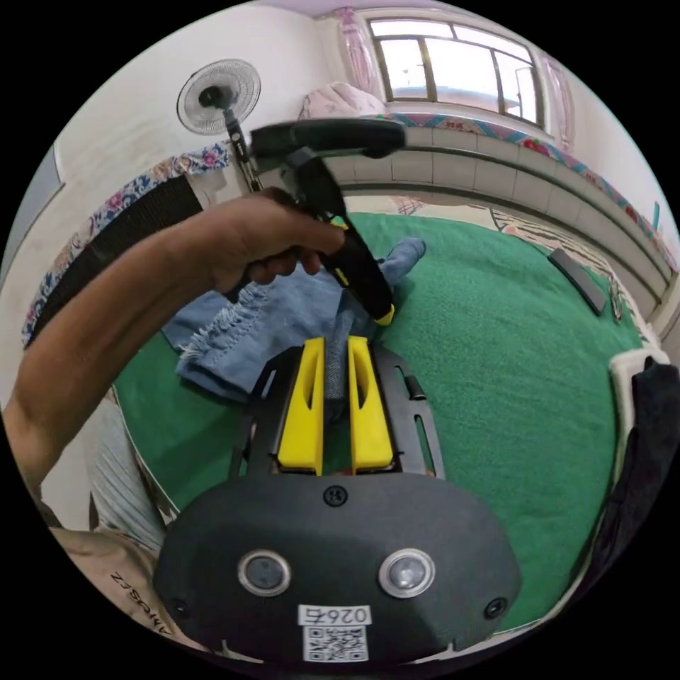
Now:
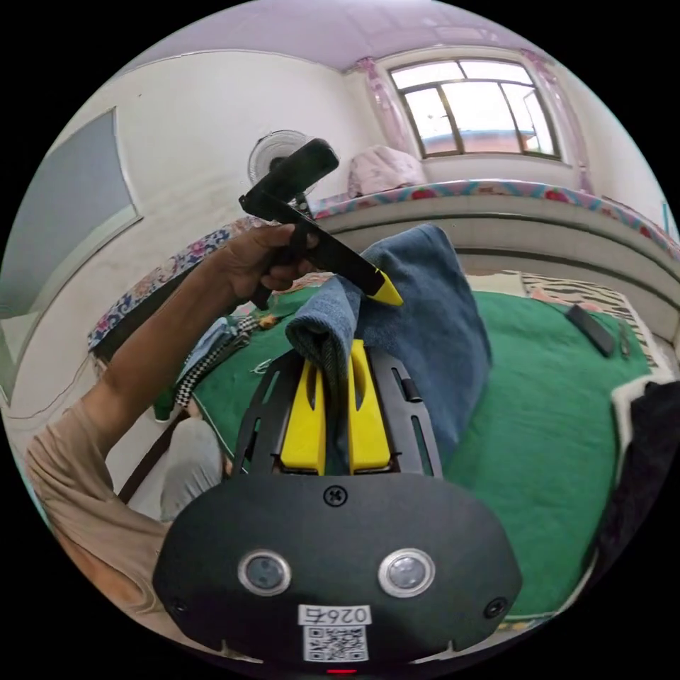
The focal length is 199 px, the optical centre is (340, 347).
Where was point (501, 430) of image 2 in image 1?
[479, 416]
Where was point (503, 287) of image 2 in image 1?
[470, 219]
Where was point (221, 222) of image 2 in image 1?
[143, 168]
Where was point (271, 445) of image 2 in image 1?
on the gripper
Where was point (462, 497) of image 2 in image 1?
on the gripper
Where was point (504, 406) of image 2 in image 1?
[482, 375]
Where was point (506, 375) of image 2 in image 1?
[482, 324]
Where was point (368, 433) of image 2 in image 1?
moved
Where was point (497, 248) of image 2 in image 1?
[461, 188]
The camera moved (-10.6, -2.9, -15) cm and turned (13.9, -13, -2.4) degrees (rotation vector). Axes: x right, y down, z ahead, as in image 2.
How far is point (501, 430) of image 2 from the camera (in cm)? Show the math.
Match in image 1: (479, 416)
Lens distortion: too large to triangulate
Depth by eye ~ 26.8 cm
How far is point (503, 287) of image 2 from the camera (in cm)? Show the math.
Match in image 1: (470, 219)
Lens distortion: too large to triangulate
Depth by eye ~ 55.4 cm
